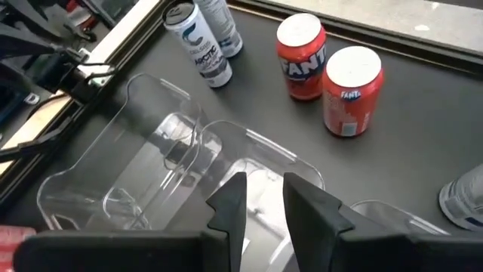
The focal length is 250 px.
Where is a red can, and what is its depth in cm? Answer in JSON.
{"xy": [300, 32], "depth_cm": 30.6}
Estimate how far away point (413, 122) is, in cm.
34.0
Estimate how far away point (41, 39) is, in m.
0.30
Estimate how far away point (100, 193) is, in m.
0.46
